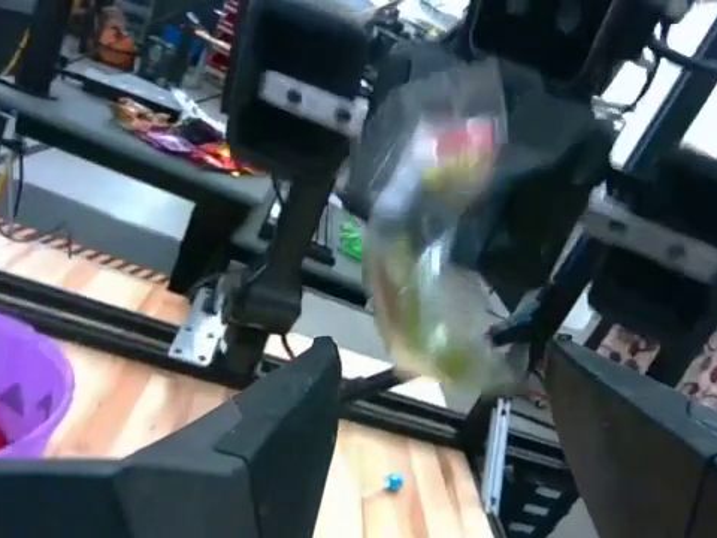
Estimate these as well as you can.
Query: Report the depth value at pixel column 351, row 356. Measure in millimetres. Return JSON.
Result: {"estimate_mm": 832}
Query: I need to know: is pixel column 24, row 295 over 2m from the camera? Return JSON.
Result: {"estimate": false}
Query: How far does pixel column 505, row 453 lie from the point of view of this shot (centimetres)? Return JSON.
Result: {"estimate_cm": 72.8}
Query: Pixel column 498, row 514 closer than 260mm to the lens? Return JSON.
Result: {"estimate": false}
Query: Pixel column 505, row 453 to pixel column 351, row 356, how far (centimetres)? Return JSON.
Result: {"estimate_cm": 29.4}
